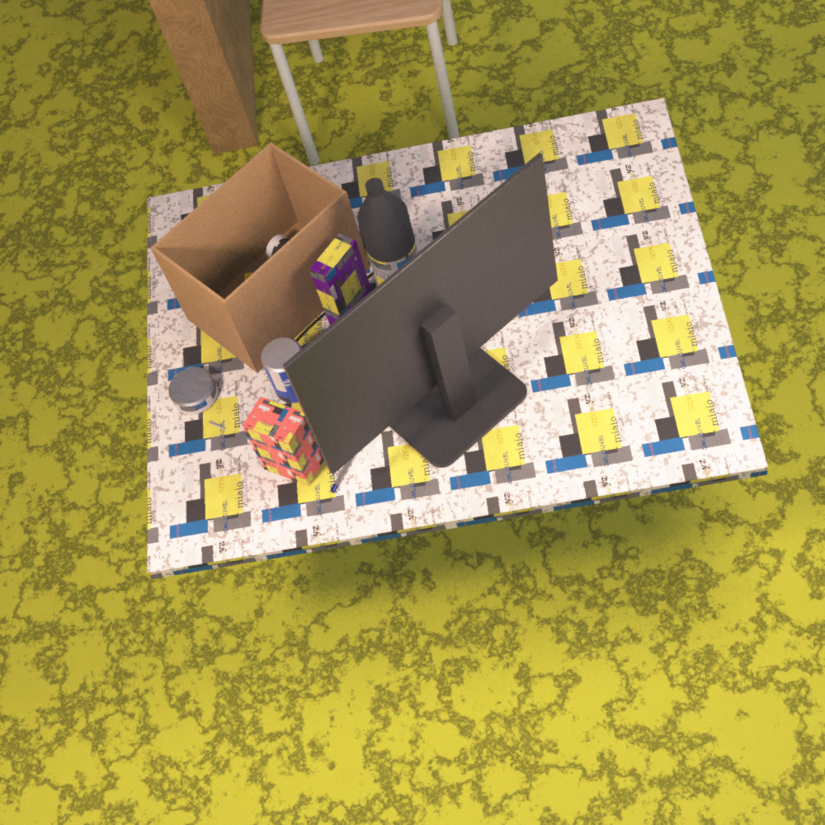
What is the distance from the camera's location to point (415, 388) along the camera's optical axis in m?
2.273

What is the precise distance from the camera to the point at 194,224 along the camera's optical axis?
246.3 centimetres

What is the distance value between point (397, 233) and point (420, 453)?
0.378 m

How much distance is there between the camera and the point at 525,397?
2.384 meters

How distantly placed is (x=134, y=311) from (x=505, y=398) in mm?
1419

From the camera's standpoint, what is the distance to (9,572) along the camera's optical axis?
3.143 metres

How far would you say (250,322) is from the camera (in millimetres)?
2411

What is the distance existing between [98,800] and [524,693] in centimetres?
90.4

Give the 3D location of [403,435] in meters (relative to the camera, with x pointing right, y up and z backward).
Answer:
(-0.015, -0.039, -2.380)

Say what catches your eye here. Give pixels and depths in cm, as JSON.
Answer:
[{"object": "can", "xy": [193, 390], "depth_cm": 247.2}, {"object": "monitor", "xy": [433, 335], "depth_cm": 215.8}]

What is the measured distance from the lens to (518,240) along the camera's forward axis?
2.215m

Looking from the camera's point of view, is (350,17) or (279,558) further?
(350,17)

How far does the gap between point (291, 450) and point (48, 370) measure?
137.8 centimetres

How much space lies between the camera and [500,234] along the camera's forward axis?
2.167 meters

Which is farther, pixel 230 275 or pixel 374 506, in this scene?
pixel 230 275

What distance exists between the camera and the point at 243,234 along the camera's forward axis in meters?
2.582

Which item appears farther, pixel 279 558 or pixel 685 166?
pixel 685 166

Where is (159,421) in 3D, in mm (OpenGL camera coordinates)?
(-460, -16, -2492)
